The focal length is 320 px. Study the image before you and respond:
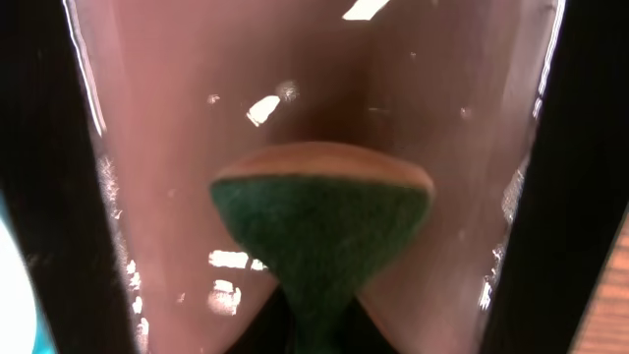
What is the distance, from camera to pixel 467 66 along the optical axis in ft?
0.37

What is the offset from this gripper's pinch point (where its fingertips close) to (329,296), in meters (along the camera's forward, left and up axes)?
(-0.026, -0.004, 0.009)

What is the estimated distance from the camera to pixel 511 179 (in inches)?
4.99

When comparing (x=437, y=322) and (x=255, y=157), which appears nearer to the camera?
(x=255, y=157)

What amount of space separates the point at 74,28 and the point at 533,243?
0.19 meters

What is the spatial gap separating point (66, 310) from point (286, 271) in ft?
0.36

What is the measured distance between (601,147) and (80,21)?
0.18m

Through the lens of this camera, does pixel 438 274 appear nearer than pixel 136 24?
No

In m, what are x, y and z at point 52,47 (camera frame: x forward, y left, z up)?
(0.108, 0.089, 0.044)

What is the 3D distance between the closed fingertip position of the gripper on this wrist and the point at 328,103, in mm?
67

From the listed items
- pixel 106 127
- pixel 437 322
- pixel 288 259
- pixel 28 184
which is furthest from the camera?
pixel 437 322

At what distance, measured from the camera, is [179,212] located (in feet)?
0.46

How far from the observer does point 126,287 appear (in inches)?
5.98

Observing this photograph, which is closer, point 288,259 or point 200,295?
point 288,259

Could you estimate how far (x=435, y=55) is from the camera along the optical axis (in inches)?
4.44

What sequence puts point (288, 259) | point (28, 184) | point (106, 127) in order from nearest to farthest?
point (288, 259) → point (28, 184) → point (106, 127)

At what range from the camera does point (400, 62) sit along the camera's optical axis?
11.4 centimetres

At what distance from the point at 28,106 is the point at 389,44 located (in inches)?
4.85

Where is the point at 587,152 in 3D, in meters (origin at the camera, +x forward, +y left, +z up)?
(0.101, -0.088, 0.007)

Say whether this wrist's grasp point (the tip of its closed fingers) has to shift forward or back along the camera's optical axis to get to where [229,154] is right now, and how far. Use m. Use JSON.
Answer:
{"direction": "forward", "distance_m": 0.035}

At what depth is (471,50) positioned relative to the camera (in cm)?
11.2

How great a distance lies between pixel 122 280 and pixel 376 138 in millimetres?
134

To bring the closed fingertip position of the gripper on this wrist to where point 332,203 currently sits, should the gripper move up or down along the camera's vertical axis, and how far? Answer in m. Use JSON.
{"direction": "up", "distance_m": 0.029}

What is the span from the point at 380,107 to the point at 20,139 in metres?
0.12

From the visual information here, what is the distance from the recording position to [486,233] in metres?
0.14

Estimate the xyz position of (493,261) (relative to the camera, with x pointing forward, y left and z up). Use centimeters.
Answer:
(14.0, -8.1, -3.8)

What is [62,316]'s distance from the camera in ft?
0.40
